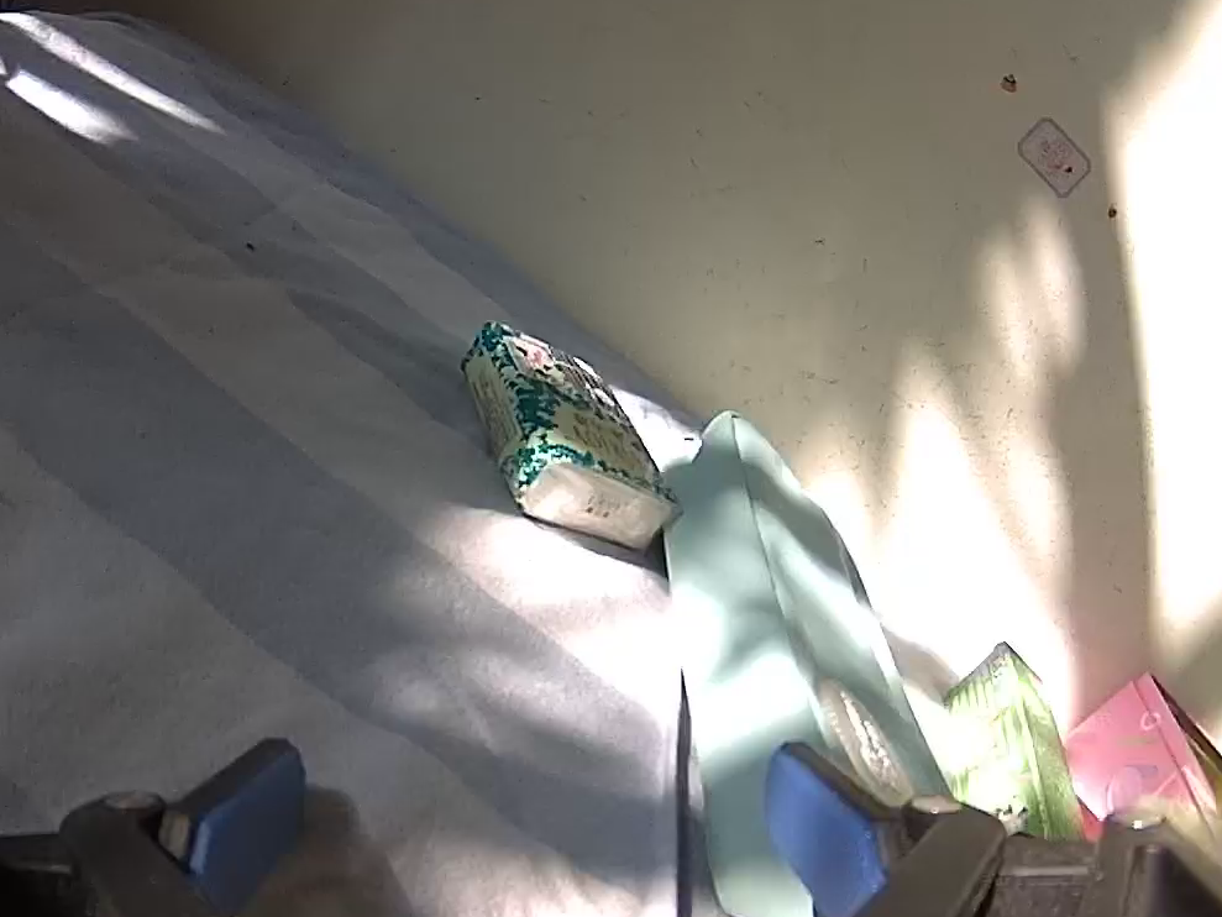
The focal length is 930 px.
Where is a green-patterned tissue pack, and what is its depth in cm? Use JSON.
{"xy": [577, 469], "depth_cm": 27.8}
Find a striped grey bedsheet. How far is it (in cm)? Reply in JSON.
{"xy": [21, 429], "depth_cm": 17.9}
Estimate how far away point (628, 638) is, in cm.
26.6
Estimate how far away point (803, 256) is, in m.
0.41
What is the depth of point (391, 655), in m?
0.20
